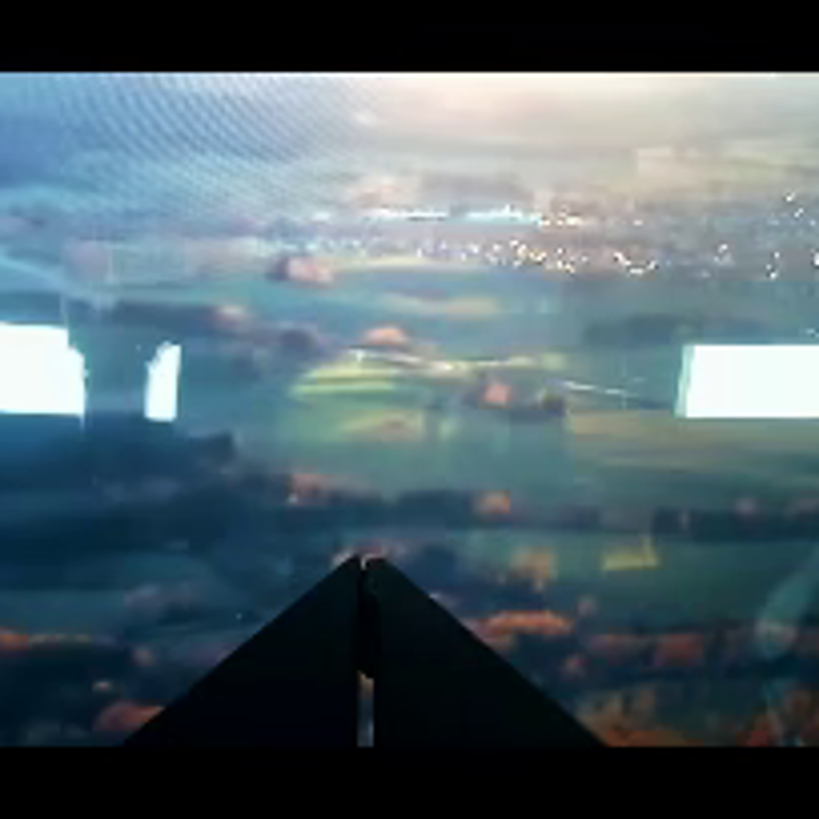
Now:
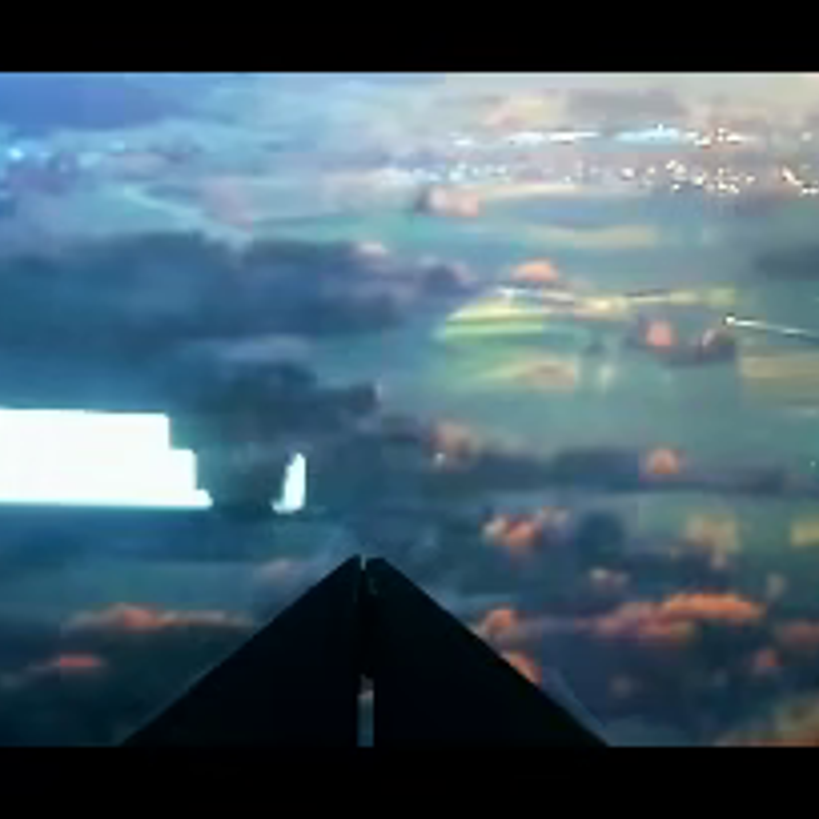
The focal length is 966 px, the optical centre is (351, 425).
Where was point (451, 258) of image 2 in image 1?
[308, 323]
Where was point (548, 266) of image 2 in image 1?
[397, 332]
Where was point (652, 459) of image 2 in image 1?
[486, 500]
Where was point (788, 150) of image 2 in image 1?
[621, 234]
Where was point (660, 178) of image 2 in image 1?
[504, 255]
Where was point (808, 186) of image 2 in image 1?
[636, 267]
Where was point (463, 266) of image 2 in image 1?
[319, 330]
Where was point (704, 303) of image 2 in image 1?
[540, 367]
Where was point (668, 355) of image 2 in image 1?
[504, 412]
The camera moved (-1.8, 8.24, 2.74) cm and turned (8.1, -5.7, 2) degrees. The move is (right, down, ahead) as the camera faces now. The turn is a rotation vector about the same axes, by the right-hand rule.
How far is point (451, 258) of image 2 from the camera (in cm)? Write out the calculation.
In image 1: (308, 323)
Lens distortion: small
Corrected for the turn = (308, 323) rotated by (-8.1, 5.7, -2) degrees = (403, 460)
Shift in y = 460 - 258 = 202 px
Pixels from centre = 460 - 425 = 35 px
Depth = (focal length · move down - pixels from centre · move ahead) / shift = (966 · 8.24 - 35 · 2.74) / 202 = (7959.84 - 95.9) / 202 = 7863.94 / 202 = 38.9 cm
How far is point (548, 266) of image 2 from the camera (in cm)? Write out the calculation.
In image 1: (397, 332)
Lens distortion: small
Corrected for the turn = (397, 332) rotated by (-8.1, 5.7, -2) degrees = (493, 465)
Shift in y = 465 - 266 = 199 px
Pixels from centre = 465 - 425 = 40 px
Depth = (focal length · move down - pixels from centre · move ahead) / shift = (966 · 8.24 - 40 · 2.74) / 199 = (7959.84 - 109.6) / 199 = 7850.24 / 199 = 39.4 cm
